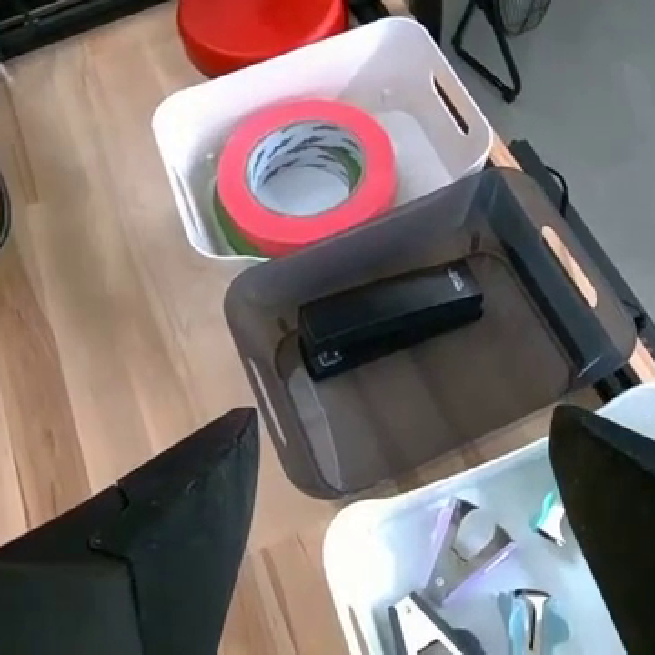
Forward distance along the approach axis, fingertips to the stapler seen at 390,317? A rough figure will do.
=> Measured along the approach axis, the fingertips are short of the stapler seen at 390,317 by 0.24 m.
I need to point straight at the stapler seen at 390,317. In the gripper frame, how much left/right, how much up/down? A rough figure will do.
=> In the gripper's frame, pointing the fingers straight at the stapler seen at 390,317 calls for a shift of 0.01 m right and 0.06 m down.
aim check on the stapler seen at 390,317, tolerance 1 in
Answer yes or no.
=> No.
